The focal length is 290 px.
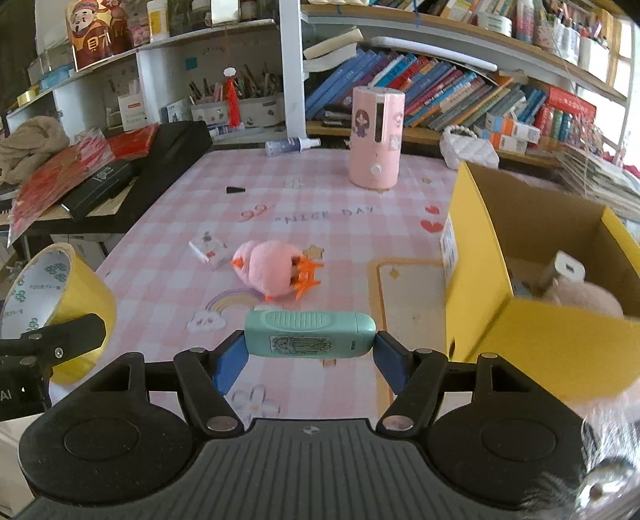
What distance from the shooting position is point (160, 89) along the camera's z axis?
0.683 meters

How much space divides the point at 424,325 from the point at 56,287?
0.315 m

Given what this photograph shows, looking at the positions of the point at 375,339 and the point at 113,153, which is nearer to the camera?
the point at 375,339

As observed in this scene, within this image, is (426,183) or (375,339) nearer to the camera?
(375,339)

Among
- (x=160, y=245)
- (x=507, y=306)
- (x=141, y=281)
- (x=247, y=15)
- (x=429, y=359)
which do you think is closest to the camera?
(x=429, y=359)

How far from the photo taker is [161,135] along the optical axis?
60.4 centimetres

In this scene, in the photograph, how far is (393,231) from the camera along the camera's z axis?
1.286ft

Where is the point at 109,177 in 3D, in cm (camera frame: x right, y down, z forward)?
(-37.5, -16.6, 45.8)

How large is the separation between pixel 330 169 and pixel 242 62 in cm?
54.3

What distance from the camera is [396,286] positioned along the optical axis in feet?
1.032

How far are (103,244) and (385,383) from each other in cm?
119.3

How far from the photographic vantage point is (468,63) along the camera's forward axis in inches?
20.12

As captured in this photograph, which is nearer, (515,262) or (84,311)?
(84,311)

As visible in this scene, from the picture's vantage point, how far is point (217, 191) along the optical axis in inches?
19.36

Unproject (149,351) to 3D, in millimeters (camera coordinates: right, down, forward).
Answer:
(-155, 83, 254)

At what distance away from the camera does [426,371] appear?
0.078 metres

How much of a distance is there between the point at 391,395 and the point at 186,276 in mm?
257

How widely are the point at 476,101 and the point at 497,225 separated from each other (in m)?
0.463

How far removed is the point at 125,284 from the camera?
1.061 ft

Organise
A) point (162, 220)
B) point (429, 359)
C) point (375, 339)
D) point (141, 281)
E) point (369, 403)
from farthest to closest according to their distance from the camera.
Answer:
point (162, 220)
point (141, 281)
point (369, 403)
point (375, 339)
point (429, 359)

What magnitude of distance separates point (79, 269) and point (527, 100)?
92.2cm

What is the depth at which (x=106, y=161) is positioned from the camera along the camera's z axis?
0.522 meters

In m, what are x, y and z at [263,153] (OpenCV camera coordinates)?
(-0.099, -0.247, 0.620)
